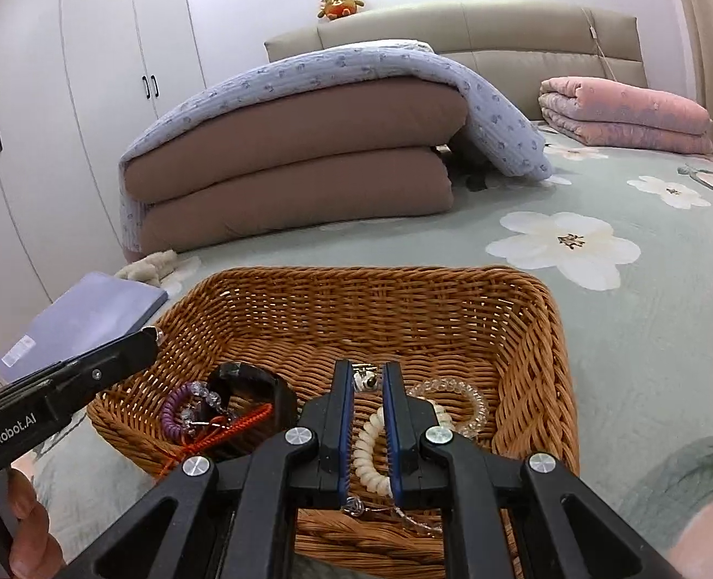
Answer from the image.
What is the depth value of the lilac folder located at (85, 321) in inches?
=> 13.6 inches
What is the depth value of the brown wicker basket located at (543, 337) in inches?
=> 5.9 inches
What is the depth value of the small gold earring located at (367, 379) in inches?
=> 5.0 inches
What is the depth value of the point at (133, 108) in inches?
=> 44.0 inches
